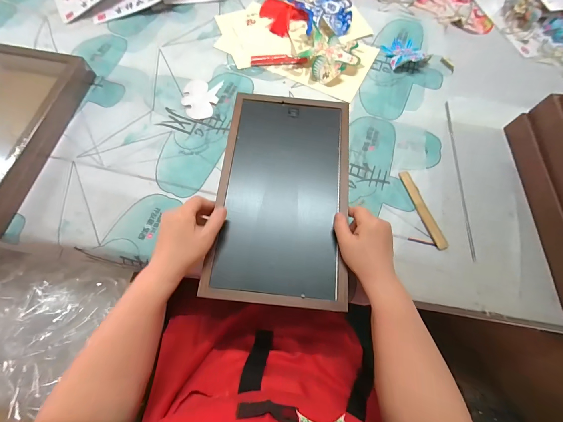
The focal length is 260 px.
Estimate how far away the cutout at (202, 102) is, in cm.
52.1
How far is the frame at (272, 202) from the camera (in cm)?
41.2
